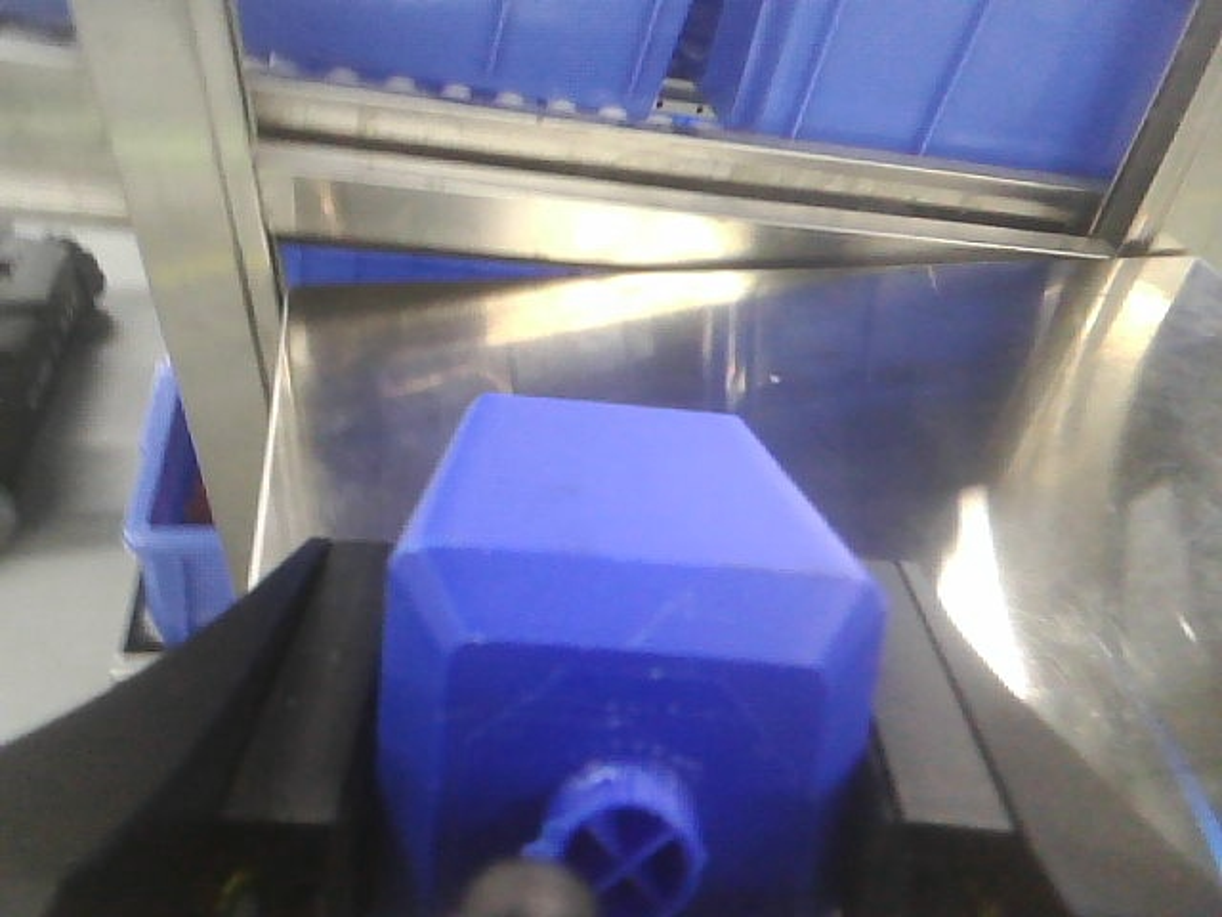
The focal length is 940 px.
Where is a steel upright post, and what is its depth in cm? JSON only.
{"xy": [180, 287], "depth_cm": 50.7}
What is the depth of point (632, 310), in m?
0.541
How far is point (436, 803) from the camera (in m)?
0.076
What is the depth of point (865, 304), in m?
0.567
